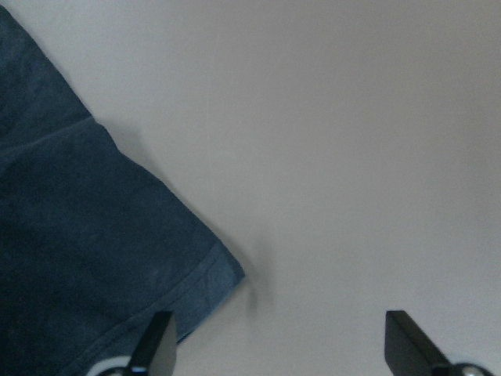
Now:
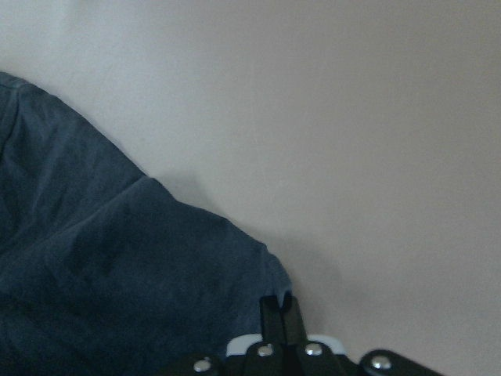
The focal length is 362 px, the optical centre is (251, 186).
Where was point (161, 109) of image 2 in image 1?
[118, 53]
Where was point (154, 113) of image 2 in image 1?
[110, 55]
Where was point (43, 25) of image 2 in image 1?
out of view
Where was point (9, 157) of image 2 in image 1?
out of view
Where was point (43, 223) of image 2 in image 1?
out of view
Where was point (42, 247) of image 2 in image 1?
out of view
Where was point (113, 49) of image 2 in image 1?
out of view
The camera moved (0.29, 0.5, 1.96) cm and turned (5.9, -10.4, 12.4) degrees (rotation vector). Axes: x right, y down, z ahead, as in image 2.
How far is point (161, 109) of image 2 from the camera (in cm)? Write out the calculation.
In image 1: (118, 53)
Lens distortion: small
With the camera's turn undone = (118, 53) rotated by (-5.9, 10.4, -12.4) degrees = (172, 121)
Parallax in y = 121 - 109 = 12 px
Pixels from centre = 121 - 186 = -65 px
Depth = (focal length * move down - pixels from centre * move ahead) / parallax = (362 * 0.5 - (-65) * 1.96) / 12 = (181 - (-127.4)) / 12 = 308.4 / 12 = 25.7 cm
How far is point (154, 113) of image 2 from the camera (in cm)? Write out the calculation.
In image 1: (110, 55)
Lens distortion: small
With the camera's turn undone = (110, 55) rotated by (-5.9, 10.4, -12.4) degrees = (165, 125)
Parallax in y = 125 - 113 = 12 px
Pixels from centre = 125 - 186 = -61 px
Depth = (focal length * move down - pixels from centre * move ahead) / parallax = (362 * 0.5 - (-61) * 1.96) / 12 = (181 - (-119.56)) / 12 = 300.56 / 12 = 25.0 cm
